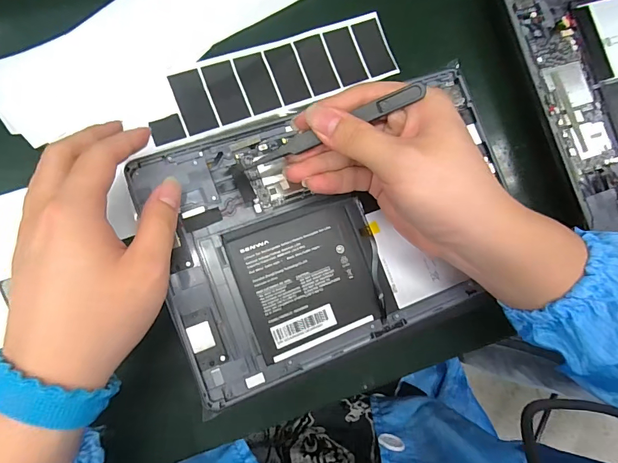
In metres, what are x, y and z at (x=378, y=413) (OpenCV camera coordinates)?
(0.064, 0.168, 0.351)

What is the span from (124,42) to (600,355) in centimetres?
38.4

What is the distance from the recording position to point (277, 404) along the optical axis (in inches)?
11.47

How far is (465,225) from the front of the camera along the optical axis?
0.647ft

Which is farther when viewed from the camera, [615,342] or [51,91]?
[51,91]

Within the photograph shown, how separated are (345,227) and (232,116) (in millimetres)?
131

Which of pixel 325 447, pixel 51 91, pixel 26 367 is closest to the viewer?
pixel 26 367

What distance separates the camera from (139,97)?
0.296 m

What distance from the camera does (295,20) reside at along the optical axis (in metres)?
0.323

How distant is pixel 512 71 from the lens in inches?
13.23

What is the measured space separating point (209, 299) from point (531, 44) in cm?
34.1

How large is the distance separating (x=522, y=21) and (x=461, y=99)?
0.370 ft

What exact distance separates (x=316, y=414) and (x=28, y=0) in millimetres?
441

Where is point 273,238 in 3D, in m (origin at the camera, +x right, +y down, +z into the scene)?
(-0.024, 0.005, 0.258)

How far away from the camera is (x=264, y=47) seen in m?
0.316

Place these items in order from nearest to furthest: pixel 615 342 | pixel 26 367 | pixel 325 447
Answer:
pixel 26 367
pixel 615 342
pixel 325 447

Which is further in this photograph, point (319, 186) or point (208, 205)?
point (208, 205)

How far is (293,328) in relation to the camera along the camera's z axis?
0.831 feet

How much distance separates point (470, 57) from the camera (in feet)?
1.131

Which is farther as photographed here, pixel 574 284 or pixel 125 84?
pixel 125 84

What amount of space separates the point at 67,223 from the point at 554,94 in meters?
0.378

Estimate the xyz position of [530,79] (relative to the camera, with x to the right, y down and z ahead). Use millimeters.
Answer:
(190, -130, 326)

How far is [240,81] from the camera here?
1.017 ft
